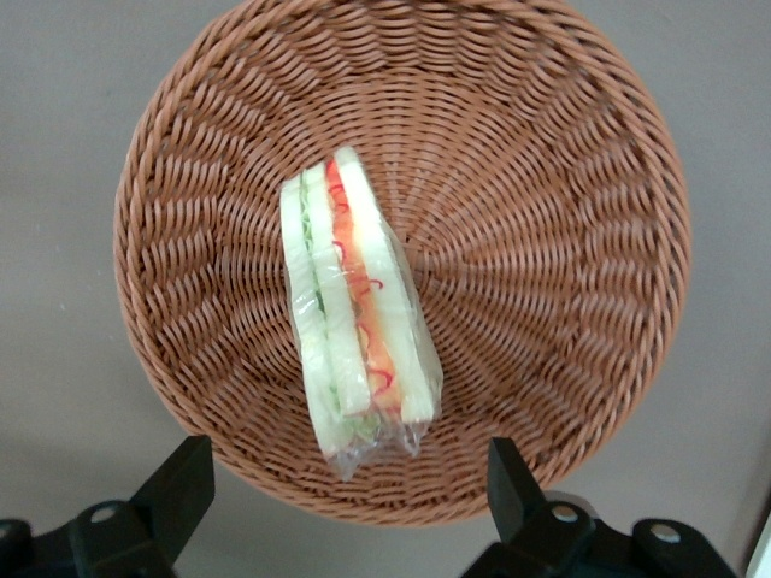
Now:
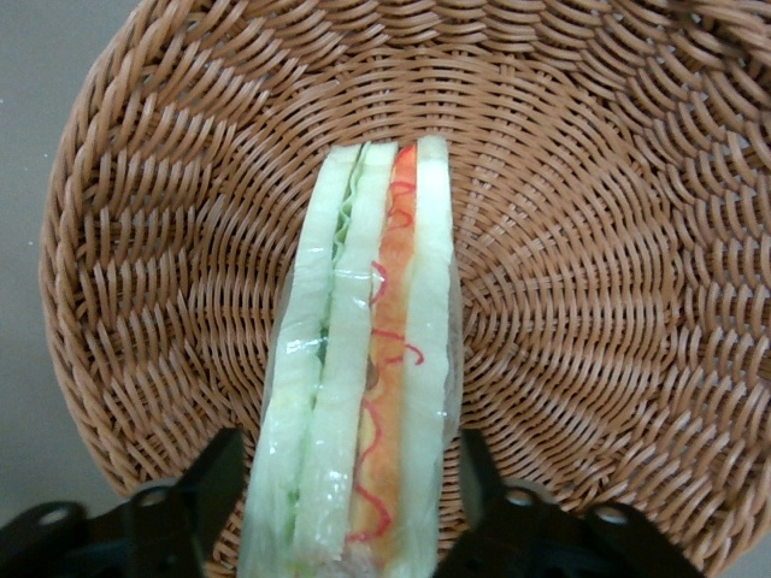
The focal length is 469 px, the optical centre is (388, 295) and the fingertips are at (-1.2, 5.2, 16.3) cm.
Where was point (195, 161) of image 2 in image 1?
[199, 232]
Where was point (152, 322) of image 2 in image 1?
[214, 352]
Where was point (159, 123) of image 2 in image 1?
[167, 215]
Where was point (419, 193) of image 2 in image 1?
[346, 187]
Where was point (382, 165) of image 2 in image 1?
[318, 180]
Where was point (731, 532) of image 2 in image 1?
[638, 368]
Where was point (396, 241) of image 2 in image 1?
[341, 222]
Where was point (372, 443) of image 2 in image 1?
[368, 343]
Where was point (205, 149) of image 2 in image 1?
[202, 221]
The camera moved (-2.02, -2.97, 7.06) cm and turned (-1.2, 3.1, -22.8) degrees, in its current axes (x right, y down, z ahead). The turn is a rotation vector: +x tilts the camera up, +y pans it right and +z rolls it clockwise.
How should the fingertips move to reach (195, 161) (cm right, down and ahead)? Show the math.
Match in image 1: (199, 232)
Lens distortion: small, but there's too little parallax to triangulate reliably
Depth: about 19.2 cm
Right of the camera = (x - centre x) * depth / focal length = (195 - 388) * 19.2 / 469 = -7.9 cm
Down from the camera = (y - centre y) * depth / focal length = (161 - 295) * 19.2 / 469 = -5.5 cm
From the fingertips = (right, down, depth) - fingertips = (-7.9, -5.5, 19.2) - (-1.2, 5.2, 16.3) = (-6.7, -10.7, 2.9) cm
Between the fingers? no
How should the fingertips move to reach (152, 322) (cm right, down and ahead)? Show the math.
Match in image 1: (214, 352)
Lens distortion: small
Corrected for the turn = (214, 352) rotated by (1.2, -3.1, 22.8) degrees = (178, 265)
Disparity in y = 265 - 322 = -57 px
Pixels from centre = 265 - 295 = -30 px
Depth = (focal length * move down - pixels from centre * move ahead) / disparity = (469 * (-2.97) - (-30) * 7.06) / (-57) = (-1392.93 - (-211.8)) / (-57) = -1181.13 / (-57) = 20.7 cm
Right of the camera = (x - centre x) * depth / focal length = (152 - 388) * 20.7 / 469 = -10.4 cm
Down from the camera = (y - centre y) * depth / focal length = (322 - 295) * 20.7 / 469 = 1.2 cm
From the fingertips = (right, down, depth) - fingertips = (-10.4, 1.2, 20.7) - (-1.2, 5.2, 16.3) = (-9.2, -4.0, 4.4) cm
Between the fingers? no
